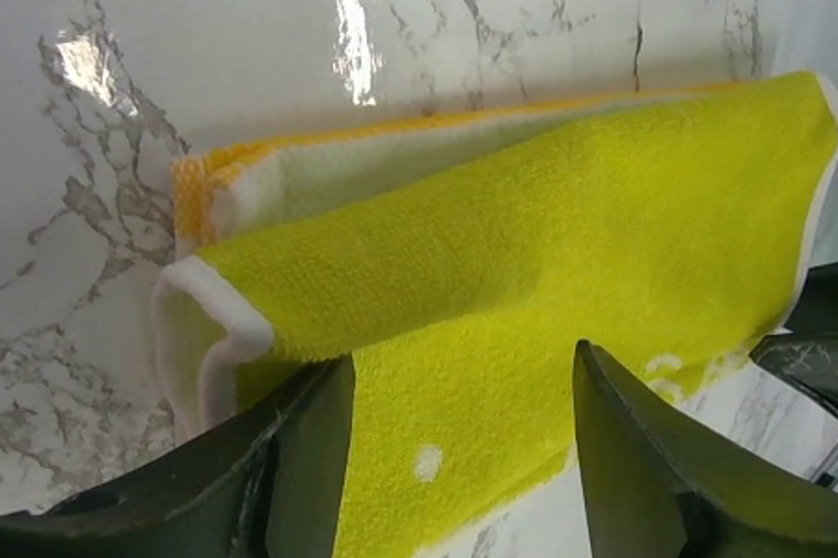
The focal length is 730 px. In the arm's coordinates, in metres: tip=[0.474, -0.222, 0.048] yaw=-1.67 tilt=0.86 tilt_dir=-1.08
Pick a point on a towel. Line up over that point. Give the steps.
Towel: at (645, 229)
Where the gripper would land: (402, 324)
Error right in the picture ≈ 0.086 m
Error up in the picture ≈ -0.002 m
Picture right, in the arm's axes = (cos(yaw), sin(yaw)) = (cos(-1.67), sin(-1.67)) = (-0.099, -0.995)
Picture up, in the arm's axes = (-sin(yaw), cos(yaw)) = (0.995, -0.099)
Move = error right × picture right + error up × picture up = 0.086 × (-0.099, -0.995) + (-0.002) × (0.995, -0.099) = (-0.011, -0.085) m
New position = tip + move = (0.474, -0.222) + (-0.011, -0.085) = (0.463, -0.307) m
Length of the move = √((-0.011)² + (-0.085)²) = 0.086 m
Lined up to begin with (within 0.02 m)? 0.086 ≥ 0.02, so no
